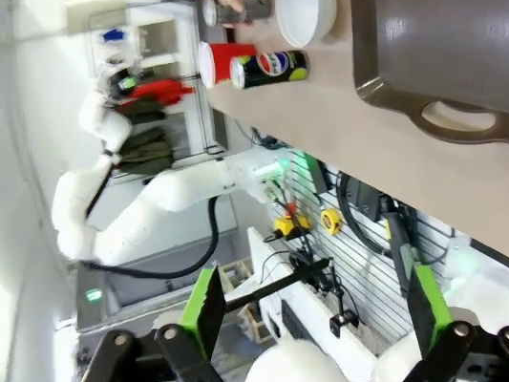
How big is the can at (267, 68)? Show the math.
Real size ≈ 12.2 cm
Opposite edges: (231, 74), (307, 63)
Apparent size = √((307 - 231)² + (74 - 63)²) = 77 px
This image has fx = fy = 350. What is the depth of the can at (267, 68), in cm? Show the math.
Distance from the camera = focal length × real size / apparent size = 350 × 12.2 / 77 = 55.5 cm
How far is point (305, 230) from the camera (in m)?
1.023
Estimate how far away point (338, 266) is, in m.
0.936
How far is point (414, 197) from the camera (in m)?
0.408
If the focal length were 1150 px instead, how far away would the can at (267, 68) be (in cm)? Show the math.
Distance from the camera = focal length × real size / apparent size = 1150 × 12.2 / 77 = 182.2 cm
